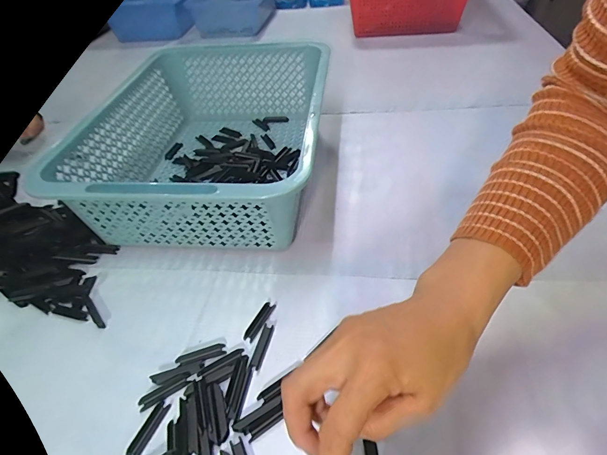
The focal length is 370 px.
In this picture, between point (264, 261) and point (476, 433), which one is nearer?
point (476, 433)

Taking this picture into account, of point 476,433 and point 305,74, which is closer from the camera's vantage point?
point 476,433

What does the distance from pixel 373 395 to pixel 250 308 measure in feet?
0.69

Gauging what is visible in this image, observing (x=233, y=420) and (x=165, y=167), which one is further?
(x=165, y=167)

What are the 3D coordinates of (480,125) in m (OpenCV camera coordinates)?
(0.283, -0.164, 0.598)

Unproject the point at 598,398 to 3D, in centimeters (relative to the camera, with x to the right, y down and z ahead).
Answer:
(23.5, 13.6, 29.6)

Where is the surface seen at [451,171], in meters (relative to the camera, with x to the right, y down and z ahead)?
(0.205, -0.078, 0.517)

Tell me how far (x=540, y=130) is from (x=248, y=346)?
299mm

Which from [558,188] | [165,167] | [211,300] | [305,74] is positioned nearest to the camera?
[558,188]

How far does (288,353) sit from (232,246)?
5.78 inches

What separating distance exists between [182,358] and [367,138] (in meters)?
0.43

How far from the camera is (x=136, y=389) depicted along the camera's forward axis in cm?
33.1

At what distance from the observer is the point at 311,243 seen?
444 mm

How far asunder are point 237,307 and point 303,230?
127 millimetres

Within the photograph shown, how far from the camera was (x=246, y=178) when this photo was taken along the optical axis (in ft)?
1.69

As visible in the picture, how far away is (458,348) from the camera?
8.39 inches

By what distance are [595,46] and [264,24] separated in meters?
1.09

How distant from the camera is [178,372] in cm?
33.1

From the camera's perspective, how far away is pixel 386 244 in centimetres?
43.5

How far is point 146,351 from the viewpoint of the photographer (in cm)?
35.7

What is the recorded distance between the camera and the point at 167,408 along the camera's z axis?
12.35 inches

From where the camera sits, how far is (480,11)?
0.95 metres

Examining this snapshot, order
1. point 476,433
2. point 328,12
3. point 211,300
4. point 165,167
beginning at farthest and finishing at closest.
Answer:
point 328,12
point 165,167
point 211,300
point 476,433
